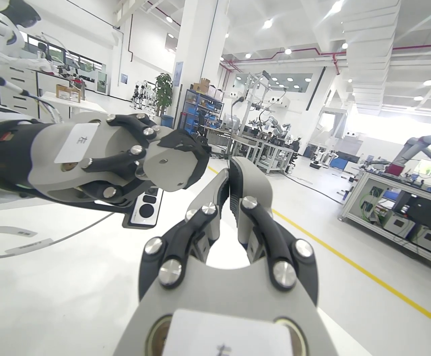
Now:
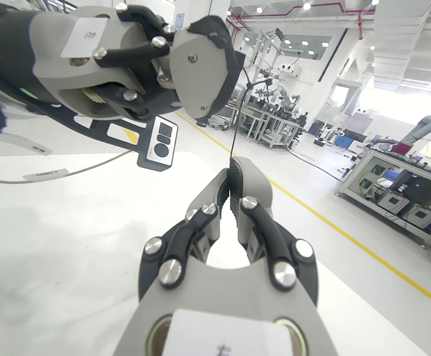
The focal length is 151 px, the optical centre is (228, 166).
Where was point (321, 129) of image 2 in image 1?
[315, 152]
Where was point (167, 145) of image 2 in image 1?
[153, 204]
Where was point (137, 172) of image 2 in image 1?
hidden
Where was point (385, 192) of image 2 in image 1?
[389, 214]
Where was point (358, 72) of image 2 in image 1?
[341, 101]
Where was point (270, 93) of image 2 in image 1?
[262, 123]
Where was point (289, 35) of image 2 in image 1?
[275, 74]
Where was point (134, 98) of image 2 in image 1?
[113, 195]
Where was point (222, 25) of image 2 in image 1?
[187, 135]
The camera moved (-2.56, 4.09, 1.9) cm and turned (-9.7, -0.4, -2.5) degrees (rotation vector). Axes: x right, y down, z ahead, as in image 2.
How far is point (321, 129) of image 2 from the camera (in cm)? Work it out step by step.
In image 1: (315, 152)
Lens distortion: small
With the camera's turn undone = (315, 152) rotated by (9.7, 0.4, 2.5) degrees = (320, 129)
Parallax in x = 320 - 321 = -1 px, too small to triangulate
Depth by eye: about 615.8 cm
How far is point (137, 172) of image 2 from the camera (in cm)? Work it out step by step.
In image 1: hidden, so can't triangulate
Depth by eye: about 44.6 cm
